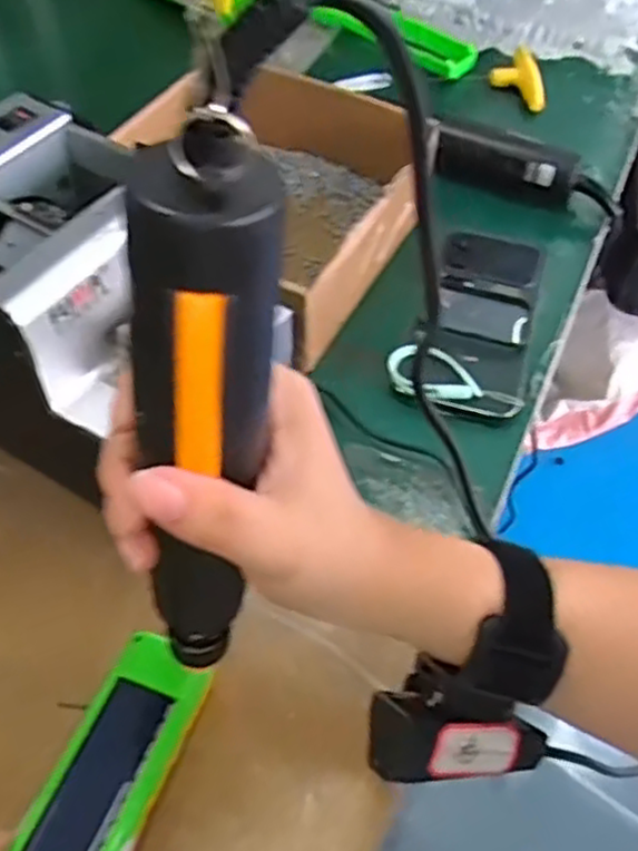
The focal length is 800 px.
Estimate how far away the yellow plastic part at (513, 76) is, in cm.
72.4
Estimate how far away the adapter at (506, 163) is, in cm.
62.4
